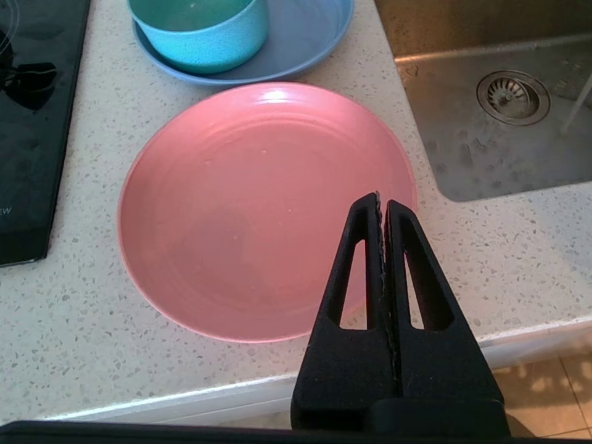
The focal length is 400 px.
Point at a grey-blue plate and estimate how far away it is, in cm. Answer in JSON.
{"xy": [309, 22], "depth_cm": 39.4}
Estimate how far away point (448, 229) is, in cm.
30.0
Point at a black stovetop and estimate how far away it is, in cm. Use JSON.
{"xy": [13, 39], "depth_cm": 38.0}
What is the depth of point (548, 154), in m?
0.60
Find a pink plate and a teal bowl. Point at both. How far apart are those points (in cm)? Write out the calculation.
Pink plate: pixel (251, 173), depth: about 31.3 cm
Teal bowl: pixel (205, 32), depth: about 31.1 cm
Gap across the image: about 11.6 cm
Depth gap = 31.3 - 31.1 = 0.2 cm
Straight-line distance = sqrt(gap across the image^2 + depth gap^2) = sqrt(11.6^2 + 0.2^2) = 11.6 cm
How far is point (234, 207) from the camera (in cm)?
30.0
